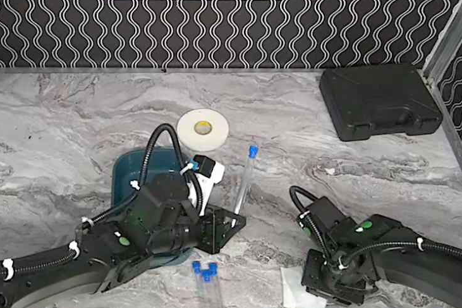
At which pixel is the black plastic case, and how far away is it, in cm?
(364, 100), 111.0 cm
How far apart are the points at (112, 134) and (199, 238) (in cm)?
45.3
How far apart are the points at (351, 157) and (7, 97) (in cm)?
84.3
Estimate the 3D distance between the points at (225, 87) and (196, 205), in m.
0.54
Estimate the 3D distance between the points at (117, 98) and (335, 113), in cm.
52.4
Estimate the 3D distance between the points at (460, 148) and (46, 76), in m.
1.05
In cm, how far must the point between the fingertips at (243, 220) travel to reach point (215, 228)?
10.8
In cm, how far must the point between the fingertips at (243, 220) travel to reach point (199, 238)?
11.3
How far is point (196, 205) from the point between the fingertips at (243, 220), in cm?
13.8
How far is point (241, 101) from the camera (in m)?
1.18
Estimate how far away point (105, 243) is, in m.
0.62
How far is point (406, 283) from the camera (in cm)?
58.6
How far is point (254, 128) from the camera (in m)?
1.11
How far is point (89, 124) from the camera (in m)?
1.13
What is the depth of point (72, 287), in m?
0.56
